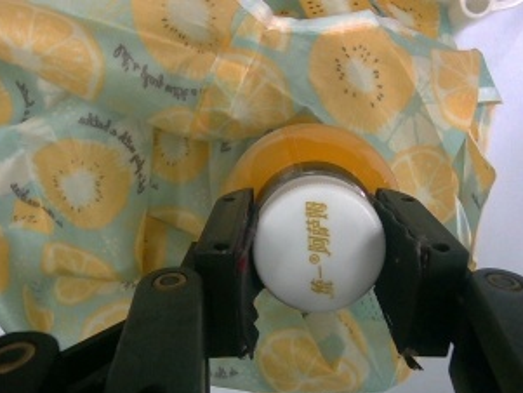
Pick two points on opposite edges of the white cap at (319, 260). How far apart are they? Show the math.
Physical size ≈ 3.3 cm
Endpoints: (319, 174), (319, 310)
Size in pixels = 310 - 174 = 136 px
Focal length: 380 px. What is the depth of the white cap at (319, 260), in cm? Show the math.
Distance = focal length × physical size / size in pixels = 380 × 3.3 / 136 = 9.2 cm
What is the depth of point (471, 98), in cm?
16.7
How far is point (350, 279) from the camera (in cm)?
9.1
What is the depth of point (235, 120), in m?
0.17
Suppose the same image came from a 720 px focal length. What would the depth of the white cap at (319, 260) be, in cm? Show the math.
Distance = focal length × physical size / size in pixels = 720 × 3.3 / 136 = 17.5 cm
